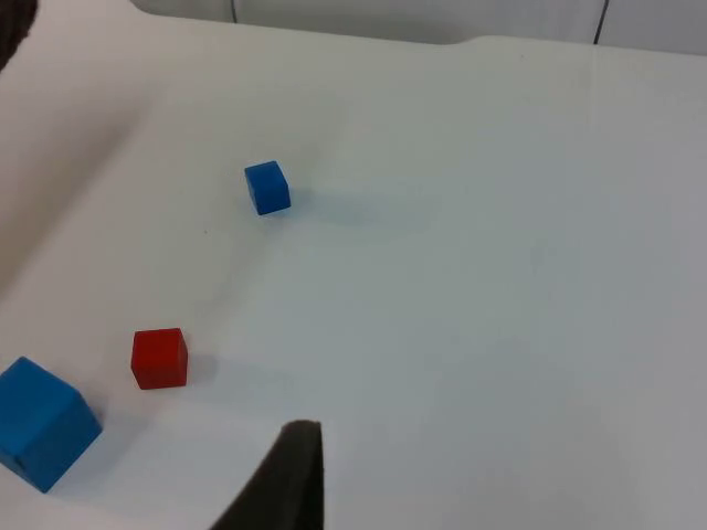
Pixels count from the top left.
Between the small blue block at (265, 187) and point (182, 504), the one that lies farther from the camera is the small blue block at (265, 187).
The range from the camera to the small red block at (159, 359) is 427 mm.
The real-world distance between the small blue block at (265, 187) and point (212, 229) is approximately 56 mm.
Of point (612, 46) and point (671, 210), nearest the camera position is point (671, 210).
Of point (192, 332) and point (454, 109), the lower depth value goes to point (192, 332).
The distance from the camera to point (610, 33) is 709 mm.
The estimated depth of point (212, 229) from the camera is 544 mm.
